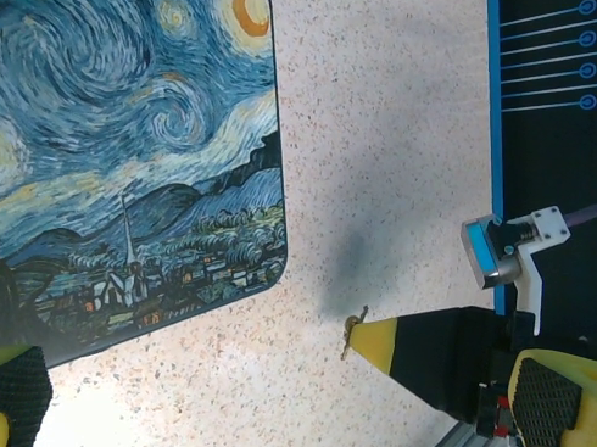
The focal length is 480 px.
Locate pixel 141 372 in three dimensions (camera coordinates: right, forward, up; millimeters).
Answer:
(-79, 237, -74)

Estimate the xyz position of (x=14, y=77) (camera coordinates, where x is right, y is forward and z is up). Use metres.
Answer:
(-0.075, 0.117, 0.038)

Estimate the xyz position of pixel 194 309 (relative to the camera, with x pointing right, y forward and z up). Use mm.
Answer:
(-37, 167, -30)

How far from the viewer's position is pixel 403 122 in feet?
1.386

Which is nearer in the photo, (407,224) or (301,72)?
(301,72)

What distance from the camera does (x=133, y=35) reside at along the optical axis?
0.142m

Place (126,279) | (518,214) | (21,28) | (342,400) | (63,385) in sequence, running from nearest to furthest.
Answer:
(21,28) < (126,279) < (63,385) < (342,400) < (518,214)

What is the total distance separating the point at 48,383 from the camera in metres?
0.095

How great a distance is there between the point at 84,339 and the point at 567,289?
624 millimetres

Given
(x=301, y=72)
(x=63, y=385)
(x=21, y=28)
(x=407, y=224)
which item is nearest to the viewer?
(x=21, y=28)

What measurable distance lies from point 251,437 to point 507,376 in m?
0.153

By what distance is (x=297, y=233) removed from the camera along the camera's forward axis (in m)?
0.322

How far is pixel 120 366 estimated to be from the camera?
0.745ft

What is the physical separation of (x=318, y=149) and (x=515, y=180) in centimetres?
40.3

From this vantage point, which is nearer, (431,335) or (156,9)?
(156,9)

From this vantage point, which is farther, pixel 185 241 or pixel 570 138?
pixel 570 138

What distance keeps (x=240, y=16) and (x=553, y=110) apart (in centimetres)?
54.1

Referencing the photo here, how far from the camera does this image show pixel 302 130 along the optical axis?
1.049 ft

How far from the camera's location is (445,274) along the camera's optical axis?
0.499 m

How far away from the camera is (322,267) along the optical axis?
0.343 m

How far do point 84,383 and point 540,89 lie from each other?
1.988ft

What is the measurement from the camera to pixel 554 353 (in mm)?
89

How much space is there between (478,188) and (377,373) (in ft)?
0.877
